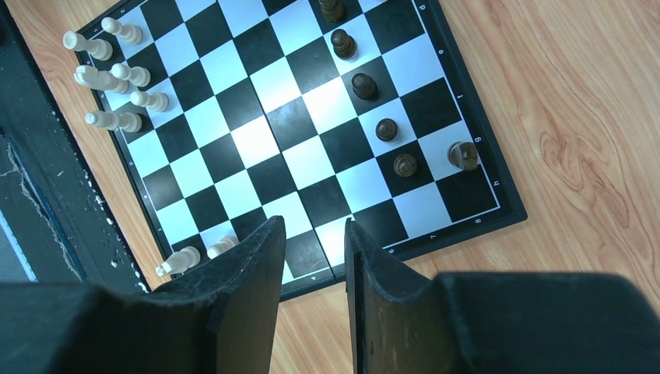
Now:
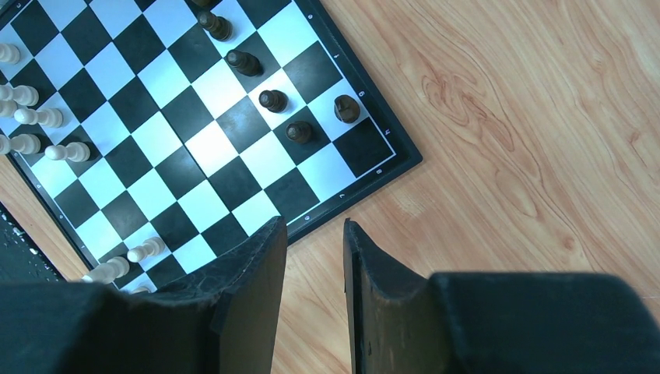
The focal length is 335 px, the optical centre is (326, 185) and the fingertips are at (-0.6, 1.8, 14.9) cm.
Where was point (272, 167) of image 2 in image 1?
[366, 194]
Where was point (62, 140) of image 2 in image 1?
[163, 125]
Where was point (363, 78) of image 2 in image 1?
[483, 123]
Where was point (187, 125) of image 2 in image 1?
[288, 134]
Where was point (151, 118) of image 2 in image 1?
[254, 120]
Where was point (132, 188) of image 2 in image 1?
[220, 184]
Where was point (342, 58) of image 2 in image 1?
[465, 99]
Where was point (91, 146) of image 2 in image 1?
[189, 136]
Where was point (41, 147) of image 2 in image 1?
[141, 127]
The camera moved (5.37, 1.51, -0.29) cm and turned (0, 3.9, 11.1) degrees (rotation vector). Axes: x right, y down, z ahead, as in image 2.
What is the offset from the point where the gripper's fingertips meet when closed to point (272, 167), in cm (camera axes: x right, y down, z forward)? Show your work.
Match in image 1: (366, 194)
Lens distortion: small
Without the rotation = (366, 194) rotated by (0, -3.9, -11.1) degrees = (344, 188)
Shift in x = 344 - 272 = 72 px
Pixels from centre = 344 - 326 = 18 px
Depth = (focal length · move right - pixels from centre · move ahead) / shift = (335 · 5.37 - 18 · (-0.29)) / 72 = (1798.95 - (-5.22)) / 72 = 1804.17 / 72 = 25.1 cm
Right of the camera = (x - centre x) · depth / focal length = (272 - 326) · 25.1 / 335 = -4.0 cm
Down from the camera = (y - centre y) · depth / focal length = (167 - 185) · 25.1 / 335 = -1.3 cm
From the fingertips = (right, down, depth) - fingertips = (-4.0, -1.3, 25.1) - (-0.6, 1.8, 14.9) = (-3.4, -3.1, 10.2) cm
Would closing now pinch that exact spot? no
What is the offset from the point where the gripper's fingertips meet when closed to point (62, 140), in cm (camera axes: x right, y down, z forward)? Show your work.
Match in image 1: (163, 125)
Lens distortion: small
Without the rotation = (163, 125) rotated by (0, -3.9, -11.1) degrees = (125, 159)
Shift in x = 125 - 62 = 63 px
Pixels from centre = 125 - 326 = -201 px
Depth = (focal length · move right - pixels from centre · move ahead) / shift = (335 · 5.37 - (-201) · (-0.29)) / 63 = (1798.95 - 58.29) / 63 = 1740.66 / 63 = 27.6 cm
Right of the camera ≈ -22.0 cm
Down from the camera ≈ -3.7 cm
From the fingertips = (right, down, depth) - fingertips = (-22.0, -3.7, 27.6) - (-0.6, 1.8, 14.9) = (-21.4, -5.5, 12.7) cm
Would closing now pinch that exact spot? no
